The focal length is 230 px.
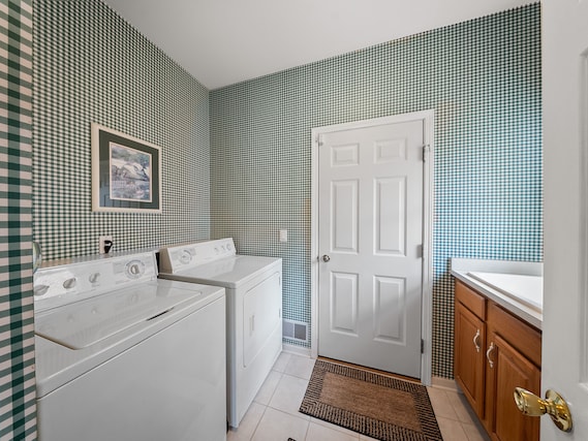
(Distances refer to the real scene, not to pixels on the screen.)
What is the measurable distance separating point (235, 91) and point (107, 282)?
2048 millimetres

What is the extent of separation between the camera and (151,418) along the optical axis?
81cm

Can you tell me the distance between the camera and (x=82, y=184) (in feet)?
4.47

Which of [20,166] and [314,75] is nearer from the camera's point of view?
[20,166]

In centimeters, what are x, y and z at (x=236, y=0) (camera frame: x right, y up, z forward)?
(-38, 142, 146)

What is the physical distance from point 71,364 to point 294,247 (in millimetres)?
1628

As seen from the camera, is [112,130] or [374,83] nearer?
[112,130]

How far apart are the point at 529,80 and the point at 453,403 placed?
225 centimetres

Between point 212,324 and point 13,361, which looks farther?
point 212,324

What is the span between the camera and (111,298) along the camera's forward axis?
1.05m

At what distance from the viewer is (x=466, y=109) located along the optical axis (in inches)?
65.8

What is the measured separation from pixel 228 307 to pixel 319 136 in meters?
1.55

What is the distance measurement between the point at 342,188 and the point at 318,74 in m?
1.05

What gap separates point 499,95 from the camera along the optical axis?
63.1 inches

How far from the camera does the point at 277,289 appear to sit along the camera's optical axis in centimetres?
197

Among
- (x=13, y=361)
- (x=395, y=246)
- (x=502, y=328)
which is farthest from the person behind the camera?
(x=395, y=246)

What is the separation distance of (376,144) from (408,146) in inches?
9.3

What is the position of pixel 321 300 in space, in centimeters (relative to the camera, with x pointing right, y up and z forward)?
(25, -71, 204)

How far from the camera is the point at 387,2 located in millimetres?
1498

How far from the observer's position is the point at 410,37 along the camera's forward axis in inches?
70.4

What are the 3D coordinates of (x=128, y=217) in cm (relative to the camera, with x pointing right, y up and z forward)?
(-120, 2, 162)

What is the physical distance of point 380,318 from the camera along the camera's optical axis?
6.15 ft

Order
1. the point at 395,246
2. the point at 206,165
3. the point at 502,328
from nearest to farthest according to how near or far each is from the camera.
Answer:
the point at 502,328
the point at 395,246
the point at 206,165
